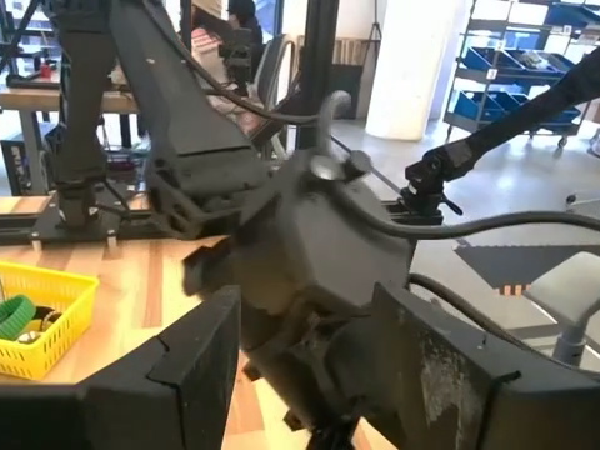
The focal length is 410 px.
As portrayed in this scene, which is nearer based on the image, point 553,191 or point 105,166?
point 105,166

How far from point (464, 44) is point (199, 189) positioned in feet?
15.71

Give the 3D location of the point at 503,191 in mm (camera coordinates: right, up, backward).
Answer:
(1648, 270, -3396)

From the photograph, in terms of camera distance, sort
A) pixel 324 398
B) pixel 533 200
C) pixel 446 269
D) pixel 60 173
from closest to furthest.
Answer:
pixel 324 398 → pixel 60 173 → pixel 446 269 → pixel 533 200

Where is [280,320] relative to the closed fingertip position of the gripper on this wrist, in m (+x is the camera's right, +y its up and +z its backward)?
(-0.013, -0.027, -0.090)

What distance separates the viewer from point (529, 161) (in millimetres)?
4314

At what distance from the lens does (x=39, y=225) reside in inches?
23.63

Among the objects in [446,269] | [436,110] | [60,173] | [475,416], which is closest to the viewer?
[475,416]

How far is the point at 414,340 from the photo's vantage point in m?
0.08

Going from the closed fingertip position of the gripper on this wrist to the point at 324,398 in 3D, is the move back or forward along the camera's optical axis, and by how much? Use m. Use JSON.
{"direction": "forward", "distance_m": 0.111}

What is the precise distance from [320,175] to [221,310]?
0.11m

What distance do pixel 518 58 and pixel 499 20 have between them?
0.44 meters

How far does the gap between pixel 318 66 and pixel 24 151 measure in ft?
7.62

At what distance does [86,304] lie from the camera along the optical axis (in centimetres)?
42.8

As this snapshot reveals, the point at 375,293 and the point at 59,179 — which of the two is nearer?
the point at 375,293

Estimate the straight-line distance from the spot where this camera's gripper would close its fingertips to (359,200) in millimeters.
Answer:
93

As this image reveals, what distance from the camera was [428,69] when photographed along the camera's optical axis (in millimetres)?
4203

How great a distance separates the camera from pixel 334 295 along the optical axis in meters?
0.17

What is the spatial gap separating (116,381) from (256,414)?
0.35 metres

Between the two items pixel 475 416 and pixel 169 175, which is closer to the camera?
pixel 475 416

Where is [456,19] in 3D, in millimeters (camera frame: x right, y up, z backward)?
(1595, 2101, -4230)

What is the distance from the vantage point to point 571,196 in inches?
134.29

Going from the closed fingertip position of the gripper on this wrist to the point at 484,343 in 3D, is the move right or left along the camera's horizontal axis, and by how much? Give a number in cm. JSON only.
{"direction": "right", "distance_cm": 2.9}

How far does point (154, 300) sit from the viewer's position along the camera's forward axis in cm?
50.4

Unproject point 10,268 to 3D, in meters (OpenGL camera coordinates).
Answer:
(-0.345, -0.051, -0.456)

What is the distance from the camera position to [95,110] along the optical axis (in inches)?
18.79

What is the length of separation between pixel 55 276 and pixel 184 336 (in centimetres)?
46.3
